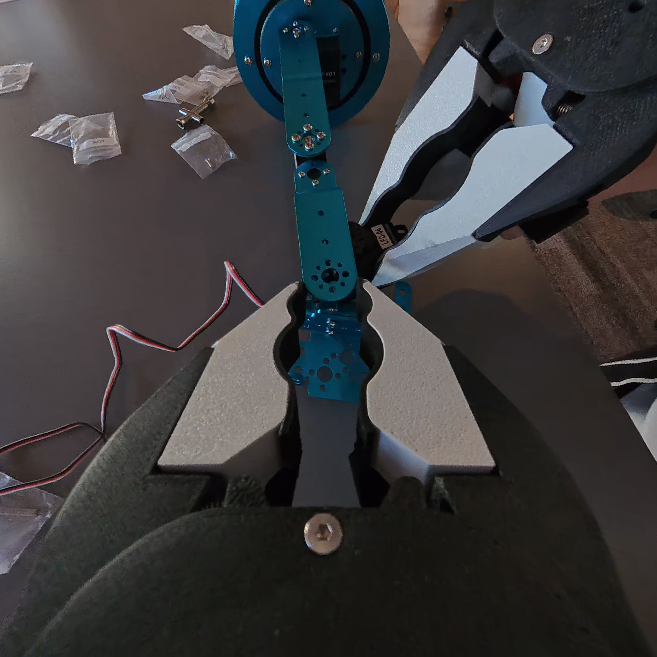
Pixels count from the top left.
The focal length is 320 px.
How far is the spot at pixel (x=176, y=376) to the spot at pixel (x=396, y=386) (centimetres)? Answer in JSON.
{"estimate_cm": 6}
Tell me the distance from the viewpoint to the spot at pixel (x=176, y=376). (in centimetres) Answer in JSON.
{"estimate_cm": 9}
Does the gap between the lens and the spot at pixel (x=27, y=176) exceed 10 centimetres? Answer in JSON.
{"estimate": true}
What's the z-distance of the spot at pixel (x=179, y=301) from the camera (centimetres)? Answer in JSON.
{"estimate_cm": 21}
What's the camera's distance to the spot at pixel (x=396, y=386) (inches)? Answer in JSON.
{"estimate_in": 3}
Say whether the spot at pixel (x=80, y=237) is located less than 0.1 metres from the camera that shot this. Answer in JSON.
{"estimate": false}
